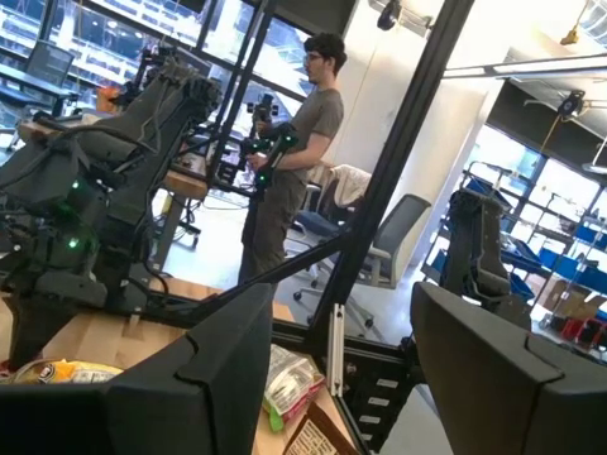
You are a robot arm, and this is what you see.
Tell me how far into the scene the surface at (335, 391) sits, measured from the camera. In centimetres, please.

64.7

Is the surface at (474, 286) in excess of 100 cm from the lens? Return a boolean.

false

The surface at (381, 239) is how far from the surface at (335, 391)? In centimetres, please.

253.2

